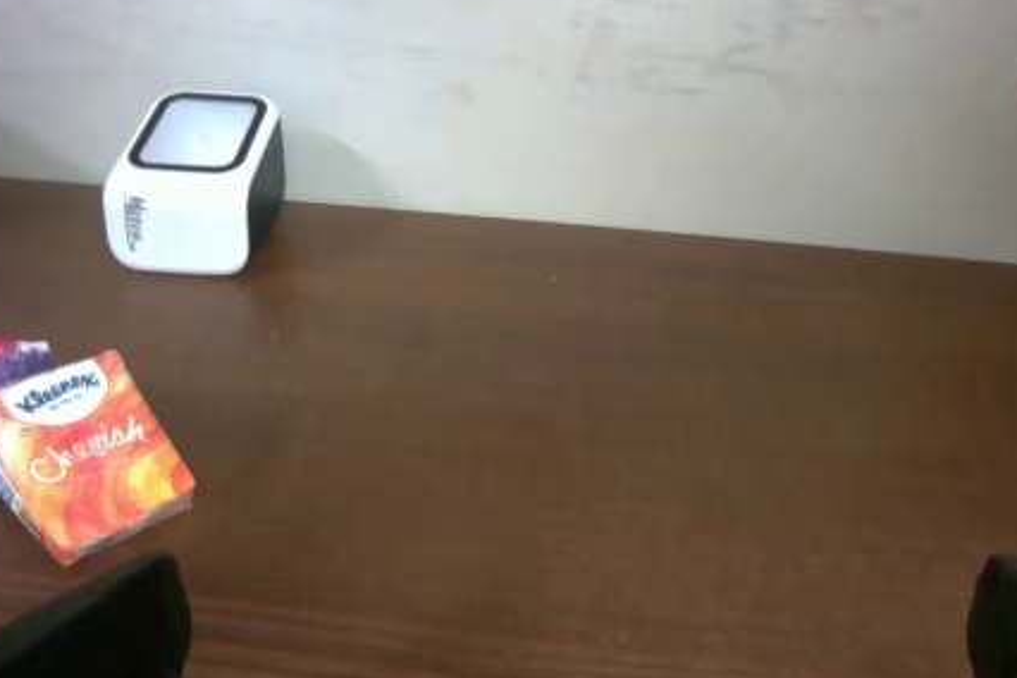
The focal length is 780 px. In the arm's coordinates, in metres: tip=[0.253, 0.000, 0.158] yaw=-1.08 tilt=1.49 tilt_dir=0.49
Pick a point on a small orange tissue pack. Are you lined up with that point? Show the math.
Small orange tissue pack: at (89, 473)
Spot straight below the gripper: below the picture
Offset right in the picture: about -0.179 m
Offset up in the picture: about 0.162 m
Picture right, in the arm's axes = (cos(yaw), sin(yaw)) = (cos(-1.08), sin(-1.08)) = (0.471, -0.882)
Picture up, in the arm's axes = (-sin(yaw), cos(yaw)) = (0.882, 0.471)
Move = offset right * picture right + offset up * picture up = -0.179 * (0.471, -0.882) + 0.162 * (0.882, 0.471) = (0.059, 0.234) m
New position = tip + move = (0.253, 0.000) + (0.059, 0.234) = (0.312, 0.234) m
Length of the move = sqrt(0.059^2 + 0.234^2) = 0.241 m
Lined up (within 0.02 m)? 0.241 >= 0.02, so no
